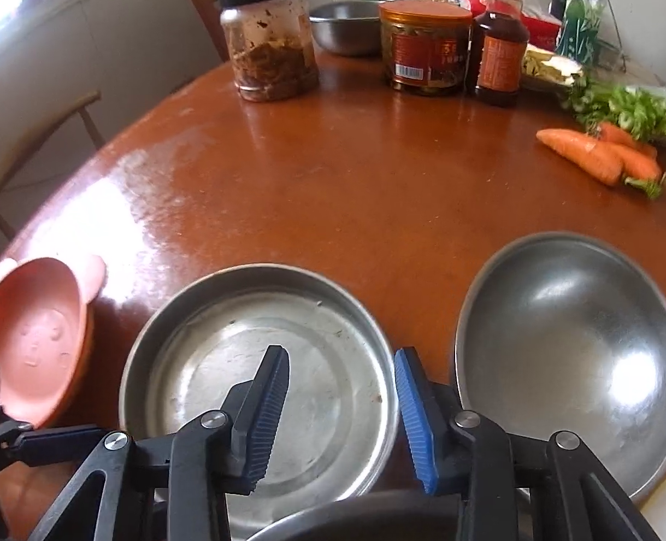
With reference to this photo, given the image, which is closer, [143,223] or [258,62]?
[143,223]

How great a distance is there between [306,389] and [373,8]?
54.0 cm

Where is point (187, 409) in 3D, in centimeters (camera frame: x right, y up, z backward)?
(-7.8, -7.3, -15.7)

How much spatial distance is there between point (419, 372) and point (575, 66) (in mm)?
513

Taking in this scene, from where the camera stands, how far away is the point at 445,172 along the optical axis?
0.244m

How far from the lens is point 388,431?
0.130m

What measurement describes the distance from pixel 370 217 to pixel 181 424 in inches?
6.77

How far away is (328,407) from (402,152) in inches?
8.08

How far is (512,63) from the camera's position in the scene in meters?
0.258

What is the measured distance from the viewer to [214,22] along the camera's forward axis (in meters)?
0.783

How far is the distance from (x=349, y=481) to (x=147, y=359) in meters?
0.122

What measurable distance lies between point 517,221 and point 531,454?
186mm

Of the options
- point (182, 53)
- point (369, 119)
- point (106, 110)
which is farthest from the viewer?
point (182, 53)

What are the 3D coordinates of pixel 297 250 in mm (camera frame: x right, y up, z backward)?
(-22, 13, -213)

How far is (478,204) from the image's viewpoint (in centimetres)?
22.2

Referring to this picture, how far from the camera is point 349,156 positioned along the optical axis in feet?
0.867

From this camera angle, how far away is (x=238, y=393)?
94 mm

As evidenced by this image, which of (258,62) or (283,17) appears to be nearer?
(283,17)

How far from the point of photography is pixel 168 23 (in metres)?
0.853

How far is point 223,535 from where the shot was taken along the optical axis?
0.155ft

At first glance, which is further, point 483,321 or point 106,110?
point 106,110

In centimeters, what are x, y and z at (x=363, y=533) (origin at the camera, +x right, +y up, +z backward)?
(0.9, -9.2, -9.2)

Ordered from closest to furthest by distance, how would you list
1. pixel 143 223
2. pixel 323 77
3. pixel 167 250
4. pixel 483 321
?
1. pixel 483 321
2. pixel 167 250
3. pixel 143 223
4. pixel 323 77
